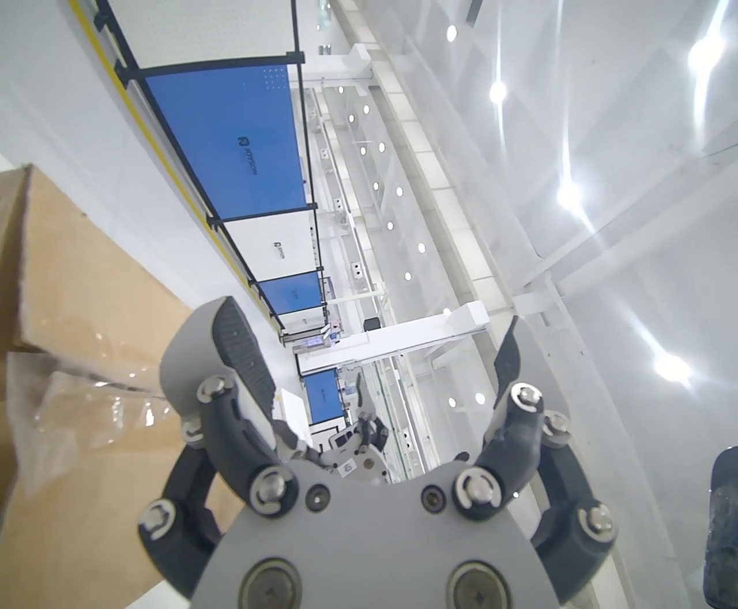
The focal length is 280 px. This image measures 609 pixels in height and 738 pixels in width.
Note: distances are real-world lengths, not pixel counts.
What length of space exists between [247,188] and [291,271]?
1661 mm

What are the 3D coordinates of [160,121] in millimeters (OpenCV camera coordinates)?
(-1560, -1312, 1866)

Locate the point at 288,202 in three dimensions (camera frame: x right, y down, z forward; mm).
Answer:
(-949, -1089, 2929)

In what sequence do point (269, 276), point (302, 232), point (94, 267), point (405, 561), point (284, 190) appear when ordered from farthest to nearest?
point (269, 276) > point (302, 232) > point (284, 190) > point (94, 267) > point (405, 561)

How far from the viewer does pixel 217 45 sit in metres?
1.58

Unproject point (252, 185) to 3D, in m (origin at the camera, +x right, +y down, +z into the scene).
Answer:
(-1.198, -1.145, 2.611)

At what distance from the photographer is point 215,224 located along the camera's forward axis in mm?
2856

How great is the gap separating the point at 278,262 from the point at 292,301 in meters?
1.39

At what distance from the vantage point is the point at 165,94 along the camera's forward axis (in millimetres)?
1727

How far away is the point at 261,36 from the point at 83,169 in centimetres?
129.1

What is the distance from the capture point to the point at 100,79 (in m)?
1.34

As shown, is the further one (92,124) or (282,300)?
(282,300)

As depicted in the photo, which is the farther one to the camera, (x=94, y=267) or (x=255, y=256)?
(x=255, y=256)

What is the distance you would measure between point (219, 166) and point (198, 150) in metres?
0.20

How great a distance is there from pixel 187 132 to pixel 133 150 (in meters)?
0.49

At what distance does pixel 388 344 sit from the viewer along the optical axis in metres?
7.30

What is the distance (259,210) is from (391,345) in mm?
5133

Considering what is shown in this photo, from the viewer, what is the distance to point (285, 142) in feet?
7.58

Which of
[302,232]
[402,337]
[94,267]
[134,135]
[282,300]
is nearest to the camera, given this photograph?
[94,267]

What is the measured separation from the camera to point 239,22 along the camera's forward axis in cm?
151.1

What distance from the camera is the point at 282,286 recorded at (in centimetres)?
452.6

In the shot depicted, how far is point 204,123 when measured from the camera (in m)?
1.98

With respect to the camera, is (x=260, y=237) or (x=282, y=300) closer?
(x=260, y=237)
